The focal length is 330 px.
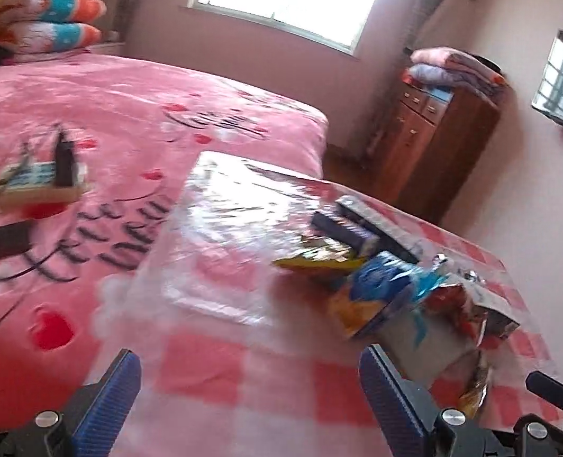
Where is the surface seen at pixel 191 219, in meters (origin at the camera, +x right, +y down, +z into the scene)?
(-0.095, -0.011, 0.335)

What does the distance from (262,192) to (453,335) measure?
293 mm

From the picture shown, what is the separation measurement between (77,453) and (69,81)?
1.318 meters

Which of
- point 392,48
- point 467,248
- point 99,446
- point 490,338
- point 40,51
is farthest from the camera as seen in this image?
point 392,48

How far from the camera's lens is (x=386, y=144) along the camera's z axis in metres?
2.158

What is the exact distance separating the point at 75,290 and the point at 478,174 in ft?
5.689

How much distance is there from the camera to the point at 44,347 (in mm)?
232

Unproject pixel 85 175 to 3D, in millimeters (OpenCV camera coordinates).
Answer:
(-337, -101, 490)

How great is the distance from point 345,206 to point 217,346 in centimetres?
25.2

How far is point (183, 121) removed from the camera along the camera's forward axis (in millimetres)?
825

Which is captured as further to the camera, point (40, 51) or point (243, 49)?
point (243, 49)

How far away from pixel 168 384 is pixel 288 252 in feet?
0.641

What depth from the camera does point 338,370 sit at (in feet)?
0.782

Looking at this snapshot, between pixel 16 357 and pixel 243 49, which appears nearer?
pixel 16 357

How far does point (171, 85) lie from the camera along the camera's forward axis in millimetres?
1183

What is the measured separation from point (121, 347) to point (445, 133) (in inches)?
66.09

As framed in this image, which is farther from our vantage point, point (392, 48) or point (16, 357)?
point (392, 48)

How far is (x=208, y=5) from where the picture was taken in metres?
2.209

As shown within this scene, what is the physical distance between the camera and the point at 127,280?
34.8cm

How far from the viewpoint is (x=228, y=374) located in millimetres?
204

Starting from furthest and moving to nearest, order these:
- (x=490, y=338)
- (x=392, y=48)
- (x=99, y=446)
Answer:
1. (x=392, y=48)
2. (x=490, y=338)
3. (x=99, y=446)

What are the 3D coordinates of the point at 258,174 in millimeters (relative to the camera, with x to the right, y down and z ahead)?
(-33, -80, 474)

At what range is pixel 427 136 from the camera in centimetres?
152.8
